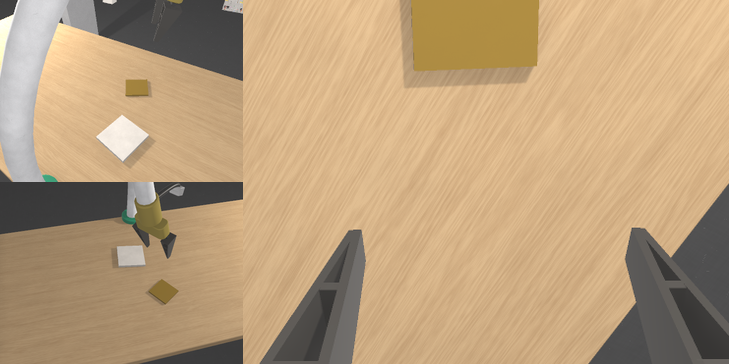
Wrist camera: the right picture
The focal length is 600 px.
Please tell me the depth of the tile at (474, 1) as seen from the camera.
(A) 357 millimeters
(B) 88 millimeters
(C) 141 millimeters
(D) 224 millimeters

(A) 357 millimeters

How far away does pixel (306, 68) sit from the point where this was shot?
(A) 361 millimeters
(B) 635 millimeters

(A) 361 millimeters

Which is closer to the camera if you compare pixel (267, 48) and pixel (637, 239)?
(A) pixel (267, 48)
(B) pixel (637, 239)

(B) pixel (637, 239)

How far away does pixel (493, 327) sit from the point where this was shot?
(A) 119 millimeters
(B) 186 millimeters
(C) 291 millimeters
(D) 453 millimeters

(D) 453 millimeters

